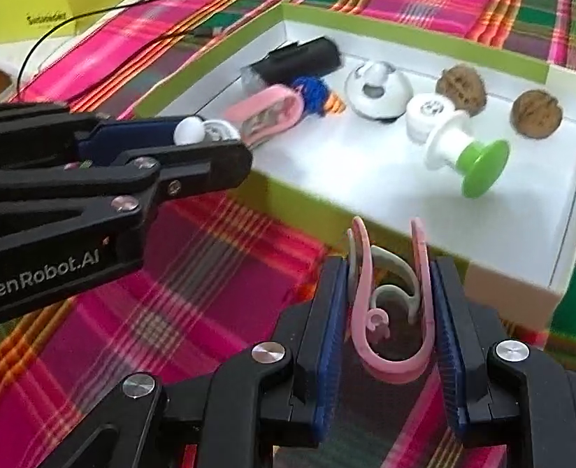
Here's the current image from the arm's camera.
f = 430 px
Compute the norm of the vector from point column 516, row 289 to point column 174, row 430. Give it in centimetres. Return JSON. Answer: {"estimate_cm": 12.1}
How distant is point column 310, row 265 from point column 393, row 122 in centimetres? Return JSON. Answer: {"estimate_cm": 10.3}
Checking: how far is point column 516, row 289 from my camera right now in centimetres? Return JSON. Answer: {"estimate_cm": 13.7}
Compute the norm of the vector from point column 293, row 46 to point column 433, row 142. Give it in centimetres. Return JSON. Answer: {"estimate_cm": 12.9}
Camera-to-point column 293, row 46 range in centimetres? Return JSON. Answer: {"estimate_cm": 26.7}
